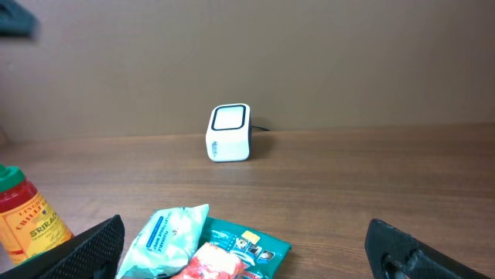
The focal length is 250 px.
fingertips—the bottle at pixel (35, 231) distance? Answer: approximately 0.293 m
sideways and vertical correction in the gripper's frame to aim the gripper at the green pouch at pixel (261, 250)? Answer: 0.018 m to the right and 0.167 m down
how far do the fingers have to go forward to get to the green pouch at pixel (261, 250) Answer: approximately 0.138 m
